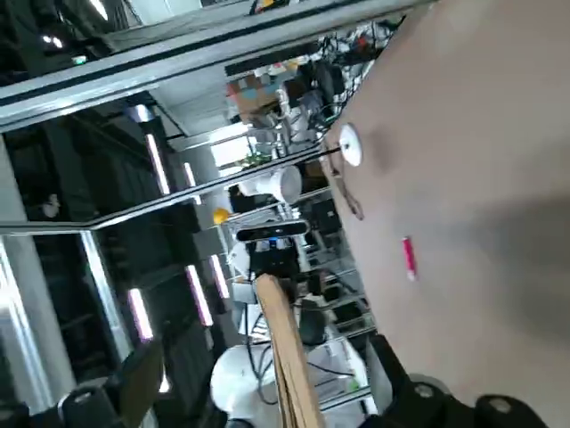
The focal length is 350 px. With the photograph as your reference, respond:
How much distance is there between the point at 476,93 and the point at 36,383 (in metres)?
1.33

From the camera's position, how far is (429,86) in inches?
23.54

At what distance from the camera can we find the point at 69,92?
1.434 feet

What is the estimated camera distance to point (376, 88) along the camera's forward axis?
821 mm

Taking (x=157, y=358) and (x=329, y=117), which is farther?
(x=329, y=117)

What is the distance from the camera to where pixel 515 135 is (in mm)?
445

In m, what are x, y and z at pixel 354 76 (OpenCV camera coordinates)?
(0.185, -0.380, 0.937)

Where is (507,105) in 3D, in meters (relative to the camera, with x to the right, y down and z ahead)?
(0.286, -0.142, 0.443)

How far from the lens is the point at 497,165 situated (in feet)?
1.62

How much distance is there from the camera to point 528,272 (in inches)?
19.57

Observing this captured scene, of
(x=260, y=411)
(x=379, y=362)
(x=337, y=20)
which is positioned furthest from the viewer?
(x=260, y=411)

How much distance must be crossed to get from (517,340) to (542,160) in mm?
324

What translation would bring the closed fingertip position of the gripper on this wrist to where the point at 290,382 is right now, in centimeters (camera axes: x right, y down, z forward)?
(1.2, 6.0, 8.1)

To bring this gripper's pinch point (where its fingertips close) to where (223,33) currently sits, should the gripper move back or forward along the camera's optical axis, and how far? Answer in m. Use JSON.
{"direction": "forward", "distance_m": 0.308}

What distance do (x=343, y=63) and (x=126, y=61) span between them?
582 millimetres

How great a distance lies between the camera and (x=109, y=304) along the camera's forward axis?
61.90 inches

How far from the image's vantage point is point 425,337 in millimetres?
1007

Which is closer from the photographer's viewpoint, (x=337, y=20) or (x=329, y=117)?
(x=337, y=20)

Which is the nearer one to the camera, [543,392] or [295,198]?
[543,392]

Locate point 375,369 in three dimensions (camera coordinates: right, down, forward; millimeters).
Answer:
(30, 52, 117)

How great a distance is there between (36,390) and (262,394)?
0.75 meters

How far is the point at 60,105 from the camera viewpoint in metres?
0.45

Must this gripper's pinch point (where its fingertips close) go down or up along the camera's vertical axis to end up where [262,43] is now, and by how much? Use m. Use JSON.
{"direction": "up", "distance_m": 0.288}

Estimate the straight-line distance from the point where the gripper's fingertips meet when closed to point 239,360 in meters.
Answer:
0.70

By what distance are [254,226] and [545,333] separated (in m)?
0.46

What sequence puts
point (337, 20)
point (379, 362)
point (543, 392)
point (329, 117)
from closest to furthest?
point (379, 362) < point (337, 20) < point (543, 392) < point (329, 117)

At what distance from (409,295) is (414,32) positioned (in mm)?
728
